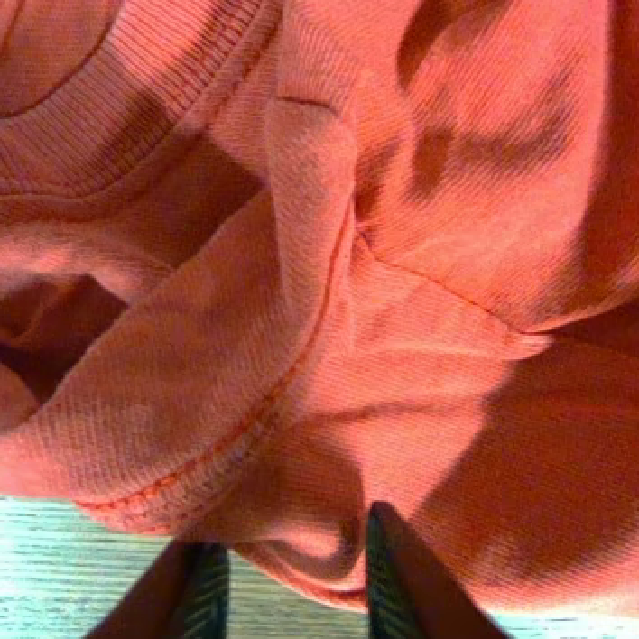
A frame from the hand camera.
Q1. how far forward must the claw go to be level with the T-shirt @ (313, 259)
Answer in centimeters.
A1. Approximately 0.6cm.

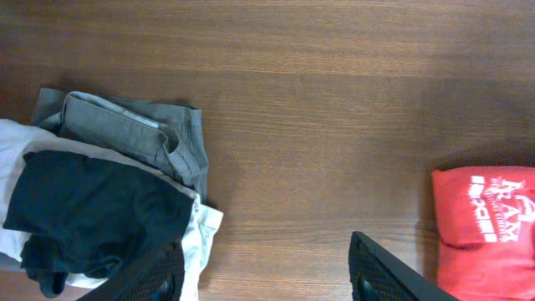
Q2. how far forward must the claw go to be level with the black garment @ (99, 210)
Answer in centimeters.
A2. Approximately 18.5cm.

